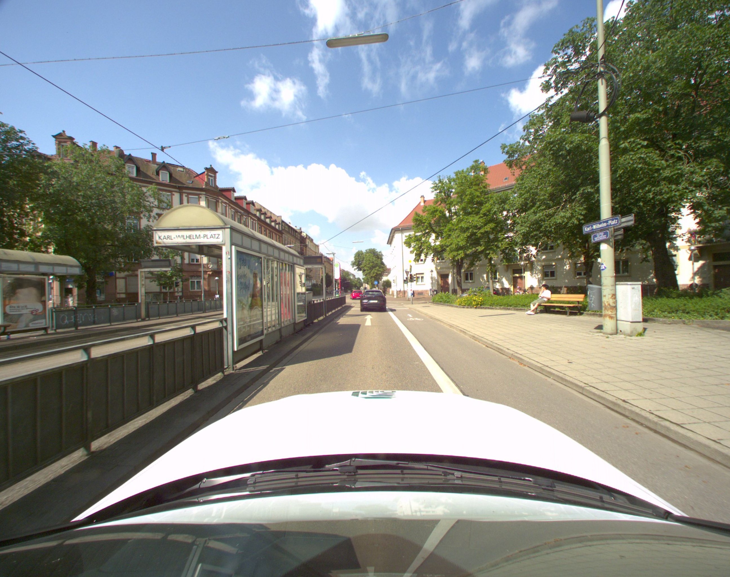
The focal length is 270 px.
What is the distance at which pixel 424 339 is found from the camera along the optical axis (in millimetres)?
8032

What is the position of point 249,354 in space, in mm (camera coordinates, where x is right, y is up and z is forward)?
(-2459, -1355, 5575)

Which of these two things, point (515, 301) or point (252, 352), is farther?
point (515, 301)

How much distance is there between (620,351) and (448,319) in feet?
23.6

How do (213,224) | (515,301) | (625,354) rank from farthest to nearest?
(515,301) > (625,354) > (213,224)

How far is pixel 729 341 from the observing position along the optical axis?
5777 millimetres

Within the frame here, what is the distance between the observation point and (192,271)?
37.4 m

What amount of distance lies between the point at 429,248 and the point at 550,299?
66.9ft

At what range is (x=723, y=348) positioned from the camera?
528 centimetres

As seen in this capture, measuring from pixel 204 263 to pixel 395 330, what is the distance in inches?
1467

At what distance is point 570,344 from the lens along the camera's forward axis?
20.9ft

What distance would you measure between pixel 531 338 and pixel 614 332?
203 cm

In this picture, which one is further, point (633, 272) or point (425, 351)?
point (633, 272)

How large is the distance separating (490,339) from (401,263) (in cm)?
3369

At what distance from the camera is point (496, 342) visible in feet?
23.1

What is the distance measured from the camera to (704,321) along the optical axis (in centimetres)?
769

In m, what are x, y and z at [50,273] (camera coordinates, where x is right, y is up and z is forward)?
(-10.80, 0.46, 9.24)

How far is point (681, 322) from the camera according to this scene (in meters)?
7.86

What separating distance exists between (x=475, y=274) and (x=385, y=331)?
29.8 metres

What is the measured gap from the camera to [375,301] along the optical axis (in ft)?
58.9

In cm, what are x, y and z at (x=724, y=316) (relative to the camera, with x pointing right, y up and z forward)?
(1007, -83, 777)

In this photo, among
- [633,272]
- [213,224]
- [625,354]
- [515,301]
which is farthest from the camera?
[633,272]

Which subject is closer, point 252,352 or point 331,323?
point 252,352
